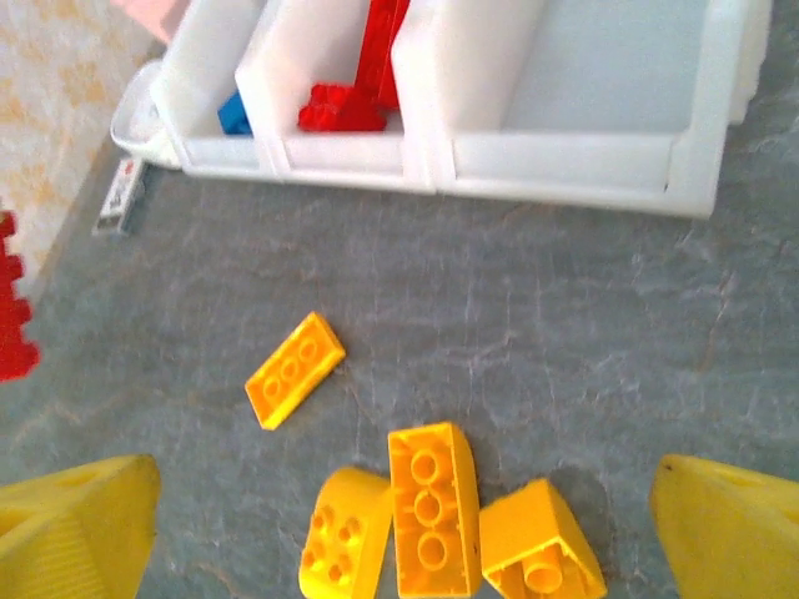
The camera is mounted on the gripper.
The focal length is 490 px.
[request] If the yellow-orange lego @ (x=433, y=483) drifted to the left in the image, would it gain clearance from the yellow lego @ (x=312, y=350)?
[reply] no
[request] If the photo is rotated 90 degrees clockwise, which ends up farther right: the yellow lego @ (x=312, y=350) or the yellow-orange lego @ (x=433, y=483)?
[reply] the yellow lego
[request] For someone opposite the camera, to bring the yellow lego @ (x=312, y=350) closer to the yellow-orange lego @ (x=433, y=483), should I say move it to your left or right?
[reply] left
